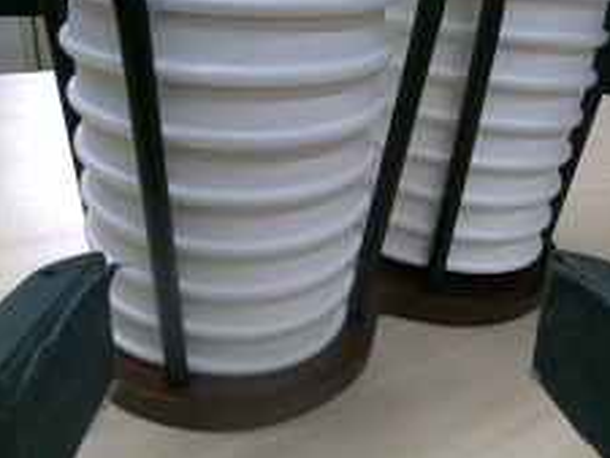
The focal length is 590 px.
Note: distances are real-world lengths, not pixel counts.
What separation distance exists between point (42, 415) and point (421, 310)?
16.8cm

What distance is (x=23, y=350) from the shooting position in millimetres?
69

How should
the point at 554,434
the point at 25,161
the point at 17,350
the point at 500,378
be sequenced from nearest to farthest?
the point at 17,350 < the point at 554,434 < the point at 500,378 < the point at 25,161

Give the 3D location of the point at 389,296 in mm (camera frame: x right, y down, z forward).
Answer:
(31, 25, 221)

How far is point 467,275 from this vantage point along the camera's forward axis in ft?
0.754

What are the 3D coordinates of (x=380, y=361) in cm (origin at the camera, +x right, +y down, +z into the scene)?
(2.5, 4.5, 20.1)

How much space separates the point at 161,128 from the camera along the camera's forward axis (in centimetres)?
13.2

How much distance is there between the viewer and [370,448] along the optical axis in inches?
6.62

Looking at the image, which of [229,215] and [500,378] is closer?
[229,215]

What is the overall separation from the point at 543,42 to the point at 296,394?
0.429 feet

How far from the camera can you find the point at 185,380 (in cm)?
16.6

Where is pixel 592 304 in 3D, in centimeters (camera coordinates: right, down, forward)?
(4.1, 1.1, 8.7)

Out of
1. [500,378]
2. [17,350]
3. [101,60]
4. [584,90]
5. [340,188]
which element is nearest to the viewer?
[17,350]

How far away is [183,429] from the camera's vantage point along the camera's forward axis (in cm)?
16.6

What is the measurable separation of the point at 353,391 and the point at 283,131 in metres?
0.093

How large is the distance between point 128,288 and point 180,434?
4.5 centimetres

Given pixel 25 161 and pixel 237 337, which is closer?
pixel 237 337

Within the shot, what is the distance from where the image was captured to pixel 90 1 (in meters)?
0.131

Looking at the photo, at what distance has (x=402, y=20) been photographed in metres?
0.176

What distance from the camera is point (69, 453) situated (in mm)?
79

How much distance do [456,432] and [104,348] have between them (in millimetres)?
122

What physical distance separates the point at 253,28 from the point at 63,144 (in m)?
0.256
